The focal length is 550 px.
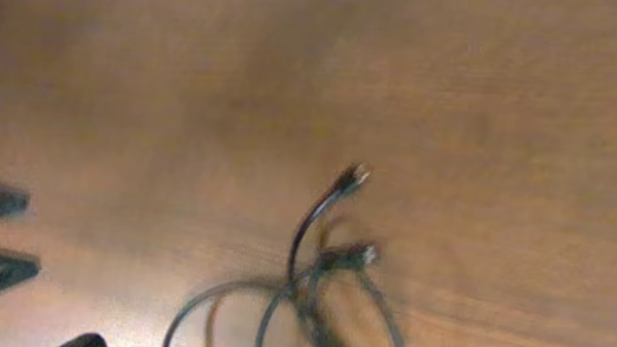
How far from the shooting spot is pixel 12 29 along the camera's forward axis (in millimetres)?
729

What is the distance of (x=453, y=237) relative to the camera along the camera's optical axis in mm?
404

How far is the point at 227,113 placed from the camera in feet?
1.753

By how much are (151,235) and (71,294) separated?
0.116 metres

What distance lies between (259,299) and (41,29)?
45.3 centimetres

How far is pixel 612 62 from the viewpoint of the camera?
14.46 inches

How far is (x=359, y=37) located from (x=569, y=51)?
17.7cm

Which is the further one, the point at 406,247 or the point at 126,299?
the point at 126,299

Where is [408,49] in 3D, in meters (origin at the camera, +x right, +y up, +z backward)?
(0.084, 0.104, -0.451)

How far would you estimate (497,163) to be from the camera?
397 millimetres

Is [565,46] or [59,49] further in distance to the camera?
[59,49]

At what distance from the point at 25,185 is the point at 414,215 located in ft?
1.523

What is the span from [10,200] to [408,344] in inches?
13.01

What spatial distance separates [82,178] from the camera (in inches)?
24.21

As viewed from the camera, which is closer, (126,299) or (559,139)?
(559,139)

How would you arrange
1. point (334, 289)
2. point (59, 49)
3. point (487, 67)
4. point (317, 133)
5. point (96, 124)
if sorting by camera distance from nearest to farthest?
1. point (487, 67)
2. point (334, 289)
3. point (317, 133)
4. point (96, 124)
5. point (59, 49)

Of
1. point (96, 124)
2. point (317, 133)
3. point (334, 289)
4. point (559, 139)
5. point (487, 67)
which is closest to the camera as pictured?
point (559, 139)

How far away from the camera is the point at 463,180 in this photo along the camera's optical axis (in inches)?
16.06

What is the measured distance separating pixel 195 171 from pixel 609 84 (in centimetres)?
37.2

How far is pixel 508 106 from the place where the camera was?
0.400 m

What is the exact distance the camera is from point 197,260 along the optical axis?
1.708 feet

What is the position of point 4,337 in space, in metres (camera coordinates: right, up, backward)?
(-0.321, -0.175, -0.629)

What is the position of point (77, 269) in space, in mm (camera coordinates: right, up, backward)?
(-233, -98, -594)
